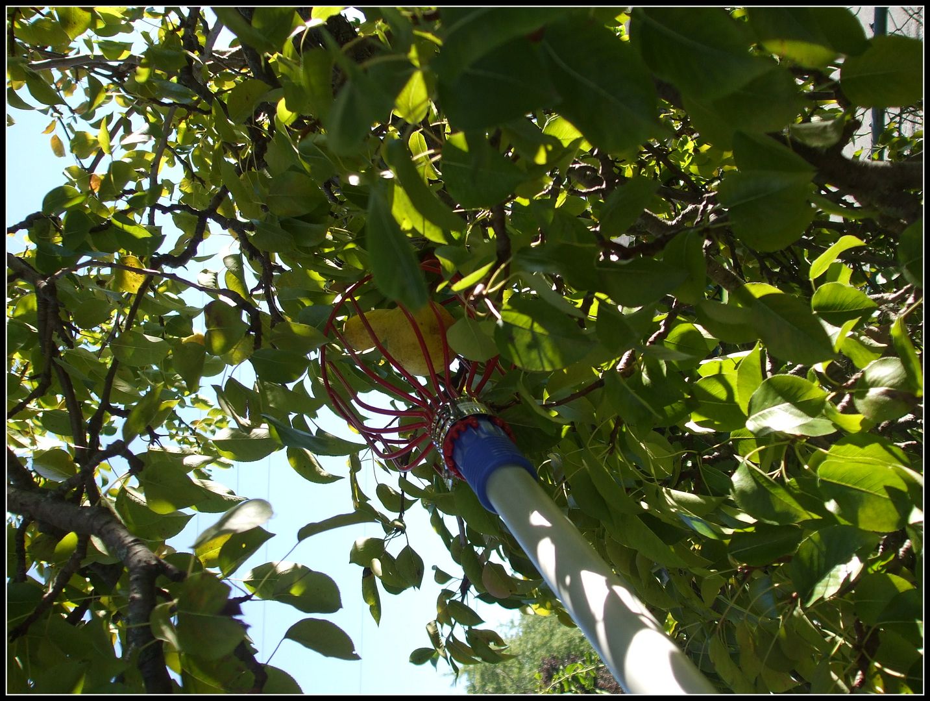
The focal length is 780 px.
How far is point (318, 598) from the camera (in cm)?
40.9
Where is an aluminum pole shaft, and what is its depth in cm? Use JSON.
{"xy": [593, 592], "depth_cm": 35.1}
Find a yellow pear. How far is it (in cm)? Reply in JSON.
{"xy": [403, 335], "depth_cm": 49.7}
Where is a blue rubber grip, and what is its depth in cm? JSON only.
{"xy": [485, 457], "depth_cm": 42.6}
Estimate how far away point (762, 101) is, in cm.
33.2
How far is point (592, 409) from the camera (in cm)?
49.1
